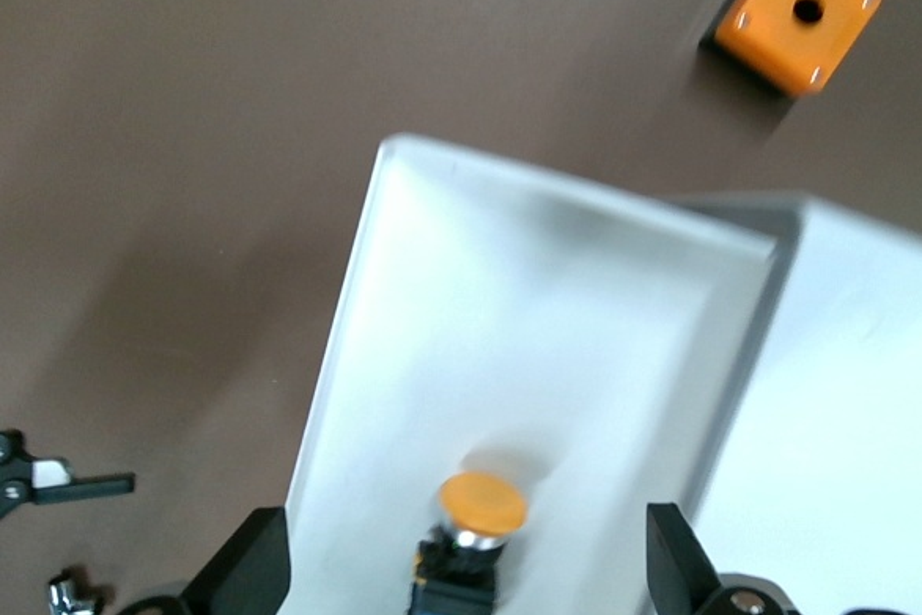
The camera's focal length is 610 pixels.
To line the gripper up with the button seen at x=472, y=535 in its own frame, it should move 3 mm to the left and 50 mm down.
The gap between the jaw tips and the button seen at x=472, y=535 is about 97 mm.
